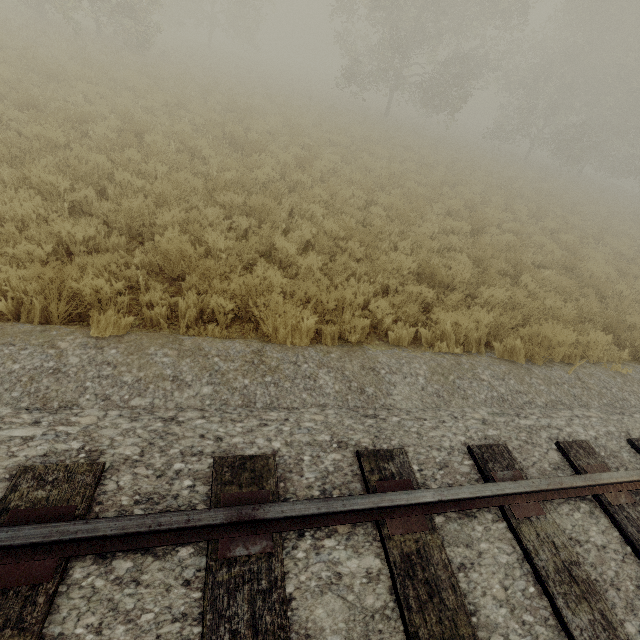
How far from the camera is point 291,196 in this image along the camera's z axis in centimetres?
866

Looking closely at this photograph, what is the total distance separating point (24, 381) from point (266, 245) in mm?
4365

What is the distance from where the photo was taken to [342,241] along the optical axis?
21.6 ft

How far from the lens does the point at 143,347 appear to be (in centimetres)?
338

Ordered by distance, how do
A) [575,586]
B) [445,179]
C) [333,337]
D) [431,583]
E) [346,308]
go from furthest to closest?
[445,179]
[346,308]
[333,337]
[575,586]
[431,583]

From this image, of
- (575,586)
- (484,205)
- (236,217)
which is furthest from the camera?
(484,205)

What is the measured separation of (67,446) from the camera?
233 cm

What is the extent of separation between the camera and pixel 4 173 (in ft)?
17.4

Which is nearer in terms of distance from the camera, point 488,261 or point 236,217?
point 236,217

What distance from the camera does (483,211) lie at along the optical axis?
12.5 metres

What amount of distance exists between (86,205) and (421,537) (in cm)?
706

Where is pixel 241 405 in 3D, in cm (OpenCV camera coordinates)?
(-77, 84, 313)

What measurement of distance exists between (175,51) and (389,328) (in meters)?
30.9

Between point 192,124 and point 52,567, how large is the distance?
13331mm

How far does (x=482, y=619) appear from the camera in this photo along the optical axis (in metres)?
2.20

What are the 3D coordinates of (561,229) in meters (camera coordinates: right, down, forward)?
(10.10, -3.78, 13.38)

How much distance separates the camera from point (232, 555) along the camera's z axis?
2051 millimetres

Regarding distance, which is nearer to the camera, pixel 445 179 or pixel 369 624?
pixel 369 624

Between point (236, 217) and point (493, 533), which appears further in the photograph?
point (236, 217)

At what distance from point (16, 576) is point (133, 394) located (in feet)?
4.54

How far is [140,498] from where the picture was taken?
221 cm
